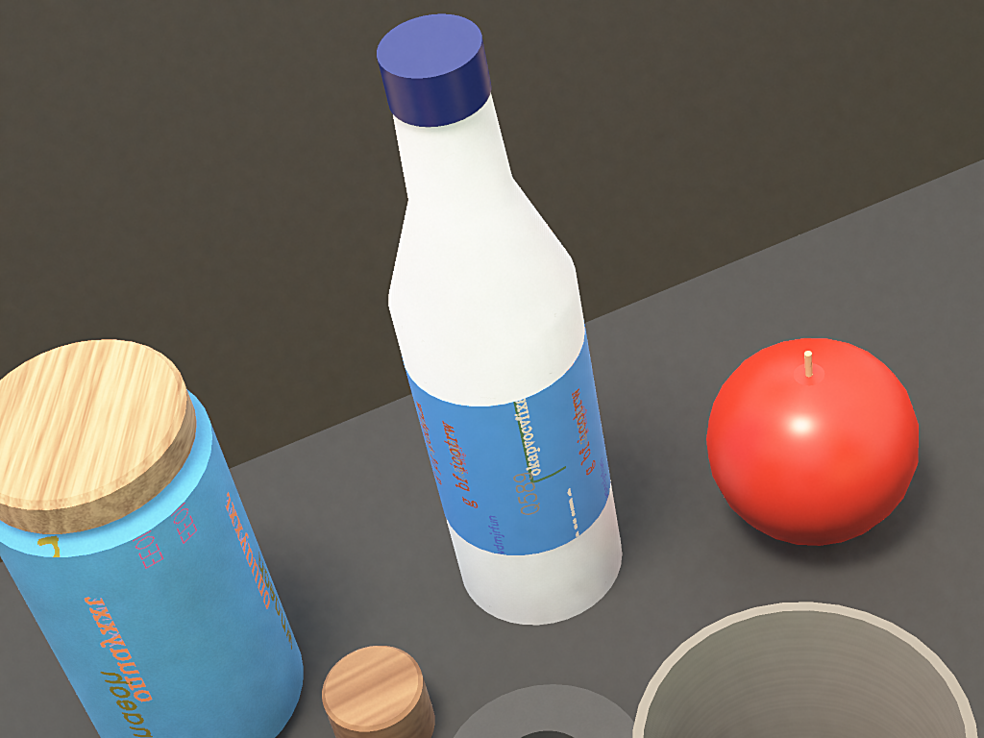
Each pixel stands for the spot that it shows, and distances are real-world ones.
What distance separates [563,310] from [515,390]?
0.096 feet

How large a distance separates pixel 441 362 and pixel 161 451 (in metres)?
0.090

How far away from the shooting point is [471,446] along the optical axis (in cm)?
58.5

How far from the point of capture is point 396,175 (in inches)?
44.58

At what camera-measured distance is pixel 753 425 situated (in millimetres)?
619

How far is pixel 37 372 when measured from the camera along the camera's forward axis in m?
0.562

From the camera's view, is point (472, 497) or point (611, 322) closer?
point (472, 497)

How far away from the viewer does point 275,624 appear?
61.2 centimetres

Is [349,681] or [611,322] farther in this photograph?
[611,322]

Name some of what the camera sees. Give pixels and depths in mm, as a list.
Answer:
- bottle (494,343): 552 mm
- jar (139,549): 538 mm

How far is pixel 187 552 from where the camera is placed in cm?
55.2

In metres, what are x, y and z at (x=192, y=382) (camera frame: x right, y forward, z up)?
(-0.193, 1.174, -0.009)

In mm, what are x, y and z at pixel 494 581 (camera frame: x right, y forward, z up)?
(1, 638, -75)

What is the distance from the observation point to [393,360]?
123.1cm

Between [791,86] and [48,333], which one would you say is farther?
[791,86]

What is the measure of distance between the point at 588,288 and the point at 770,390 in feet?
2.106

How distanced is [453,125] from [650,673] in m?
0.219

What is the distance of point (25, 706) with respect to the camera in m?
0.660
